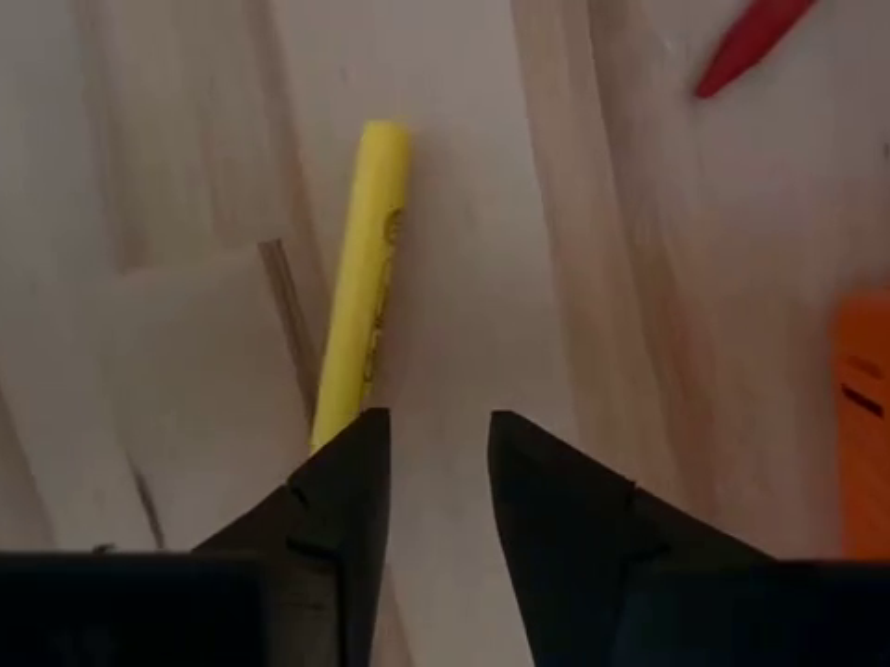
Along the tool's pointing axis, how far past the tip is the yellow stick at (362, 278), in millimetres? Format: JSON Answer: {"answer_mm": 9}
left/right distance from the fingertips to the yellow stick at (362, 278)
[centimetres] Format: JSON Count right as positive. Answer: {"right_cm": -1.6}
